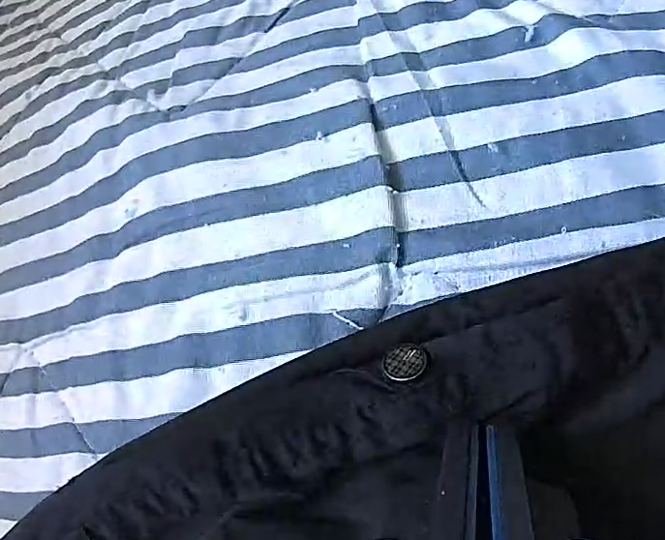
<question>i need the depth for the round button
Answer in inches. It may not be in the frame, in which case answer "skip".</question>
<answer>~5.1in</answer>
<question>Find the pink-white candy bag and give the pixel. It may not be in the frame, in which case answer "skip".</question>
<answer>skip</answer>
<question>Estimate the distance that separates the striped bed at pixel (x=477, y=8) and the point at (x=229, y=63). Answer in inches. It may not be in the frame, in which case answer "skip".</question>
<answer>~3.7in</answer>
